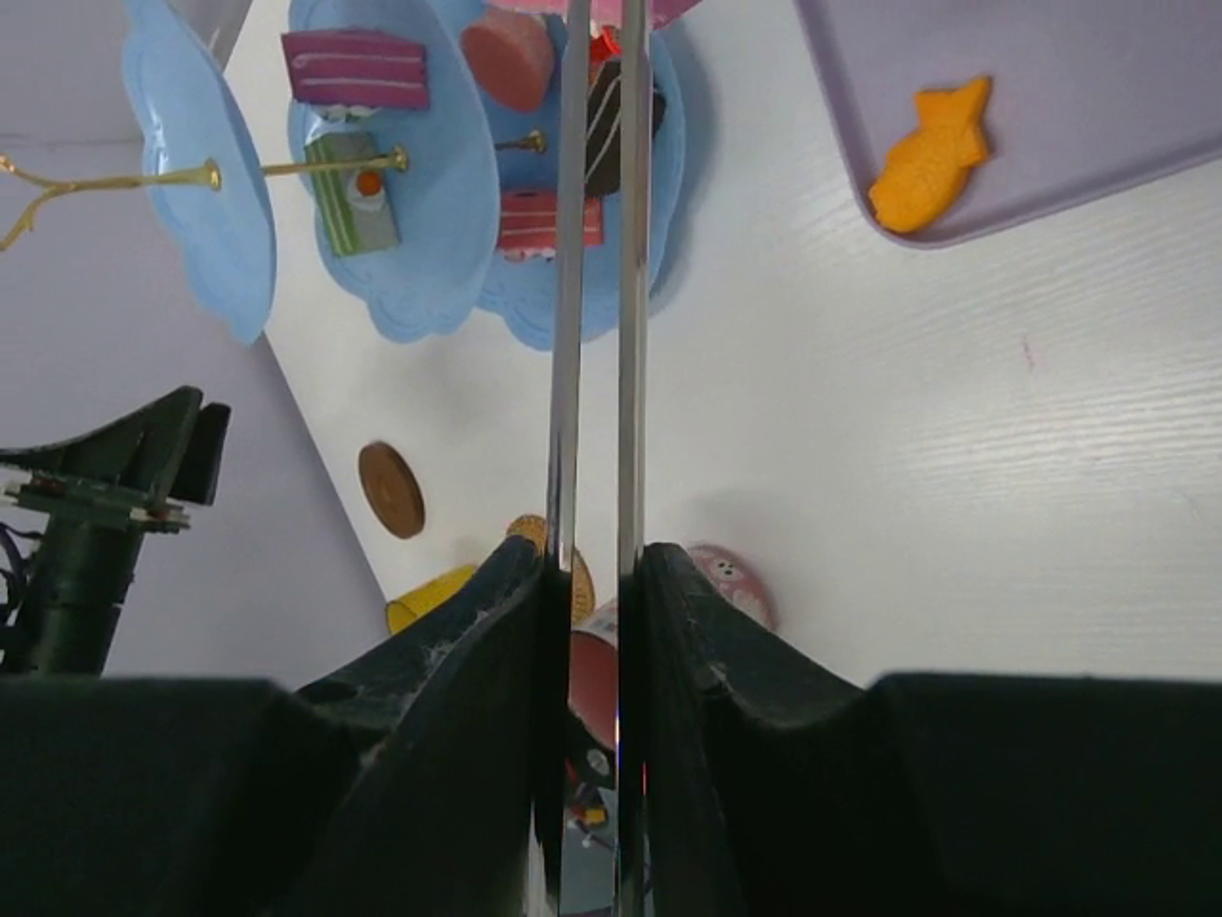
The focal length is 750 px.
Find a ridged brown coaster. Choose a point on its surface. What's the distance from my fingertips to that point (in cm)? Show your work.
Where the fingertips would meet: pixel (593, 547), depth ≈ 14.9 cm
Ridged brown coaster: pixel (388, 482), depth ≈ 79.0 cm
Forward = object depth - fingertip depth = 79.0 - 14.9 = 64.1 cm
Right of the fingertips ≈ -22.6 cm
Down from the fingertips ≈ 1.3 cm
Total distance = √(forward² + right² + down²) = √(64.1² + (-22.6)² + 1.3²) = 68.0 cm
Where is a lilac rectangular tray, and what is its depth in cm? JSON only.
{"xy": [1104, 104], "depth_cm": 26.9}
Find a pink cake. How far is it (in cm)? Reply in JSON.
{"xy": [367, 67], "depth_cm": 36.5}
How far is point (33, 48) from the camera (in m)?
0.67
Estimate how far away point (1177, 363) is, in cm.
28.3
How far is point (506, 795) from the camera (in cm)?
9.1
